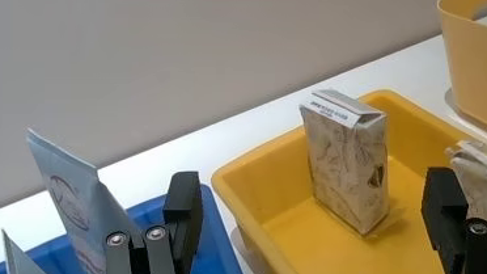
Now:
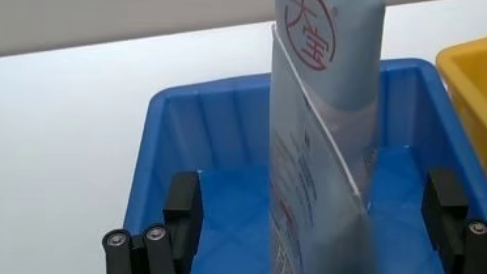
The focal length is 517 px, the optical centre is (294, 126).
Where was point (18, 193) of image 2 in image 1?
out of view
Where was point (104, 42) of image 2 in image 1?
out of view
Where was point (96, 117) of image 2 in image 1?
out of view
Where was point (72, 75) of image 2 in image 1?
out of view
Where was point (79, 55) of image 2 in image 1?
out of view
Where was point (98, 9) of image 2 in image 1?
out of view
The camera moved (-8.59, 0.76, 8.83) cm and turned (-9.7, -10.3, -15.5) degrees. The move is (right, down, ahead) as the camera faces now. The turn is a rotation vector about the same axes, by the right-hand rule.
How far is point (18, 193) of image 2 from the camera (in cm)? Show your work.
In image 1: out of view, so can't triangulate
Depth by eye ≈ 36.3 cm
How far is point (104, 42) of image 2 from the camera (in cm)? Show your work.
In image 1: out of view, so can't triangulate
Depth by eye ≈ 48.6 cm
